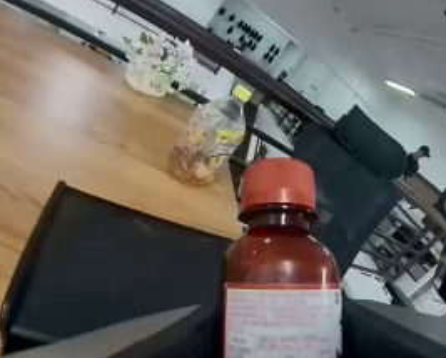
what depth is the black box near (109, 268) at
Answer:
0.200 metres.
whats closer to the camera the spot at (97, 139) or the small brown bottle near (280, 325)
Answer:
The small brown bottle near (280, 325).
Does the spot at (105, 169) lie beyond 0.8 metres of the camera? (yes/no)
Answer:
No.
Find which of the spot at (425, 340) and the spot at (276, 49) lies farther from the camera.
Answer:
The spot at (276, 49).
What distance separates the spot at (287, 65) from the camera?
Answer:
6.018 metres.
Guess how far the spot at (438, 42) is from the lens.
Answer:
2.809 metres.
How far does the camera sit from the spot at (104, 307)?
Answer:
0.173 metres.
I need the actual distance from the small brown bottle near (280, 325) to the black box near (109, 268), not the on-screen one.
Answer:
0.163 metres.
